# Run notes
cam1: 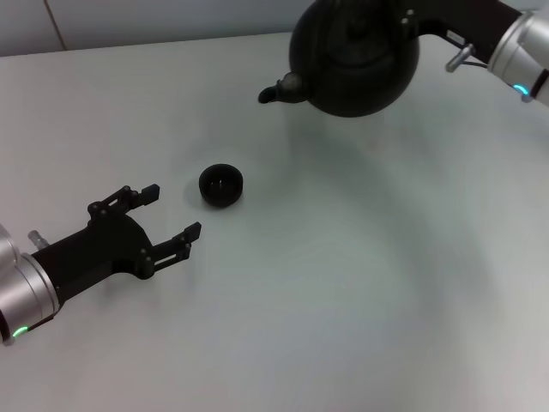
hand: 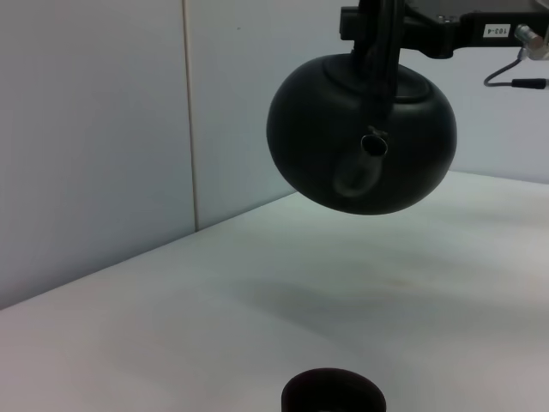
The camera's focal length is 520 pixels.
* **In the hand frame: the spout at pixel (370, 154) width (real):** 2.3 cm.
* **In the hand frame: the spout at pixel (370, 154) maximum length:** 4.0 cm.
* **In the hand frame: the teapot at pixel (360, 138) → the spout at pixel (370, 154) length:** 1.0 cm.
